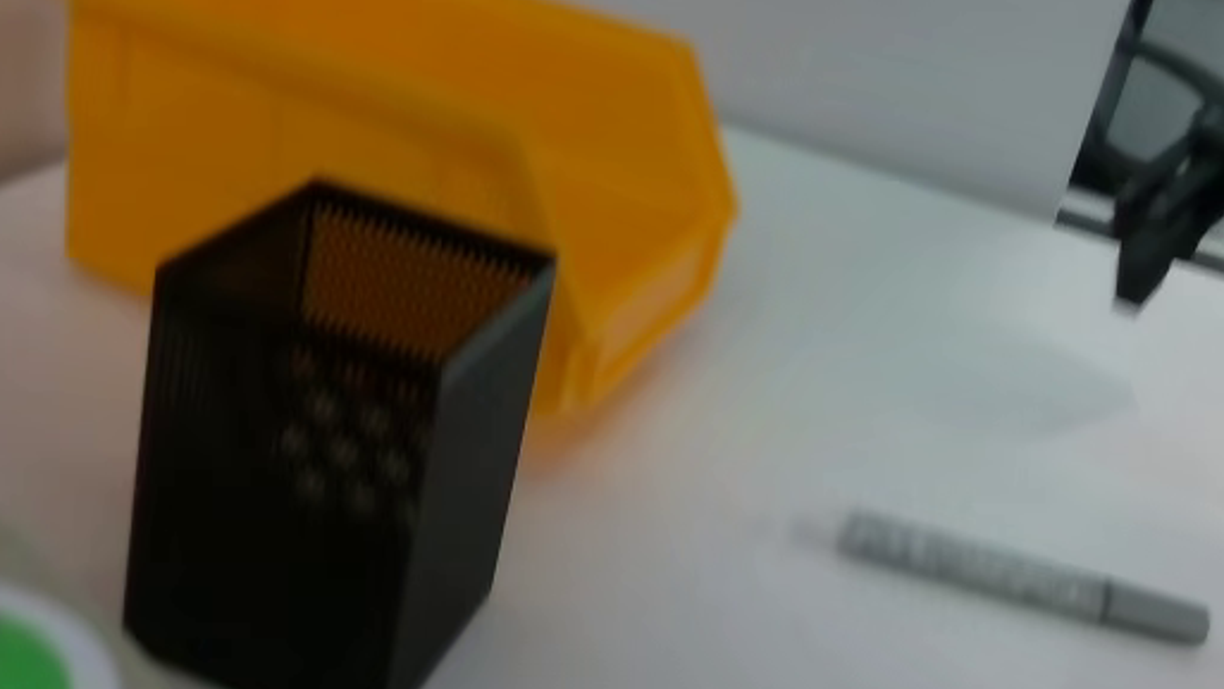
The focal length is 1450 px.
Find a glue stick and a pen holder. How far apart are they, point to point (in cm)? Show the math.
Glue stick: pixel (1015, 573), depth ≈ 45.6 cm
Pen holder: pixel (340, 451), depth ≈ 32.4 cm
Difference in the image plane ≈ 19.3 cm
Depth difference = 45.6 - 32.4 = 13.2 cm
Straight-line distance = √(difference in the image plane² + depth difference²) = √(19.3² + 13.2²) = 23.4 cm
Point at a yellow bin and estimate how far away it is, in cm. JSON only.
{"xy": [382, 118], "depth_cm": 44.4}
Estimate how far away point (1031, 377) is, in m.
0.61
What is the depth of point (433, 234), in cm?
37.6
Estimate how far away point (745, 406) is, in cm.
53.8
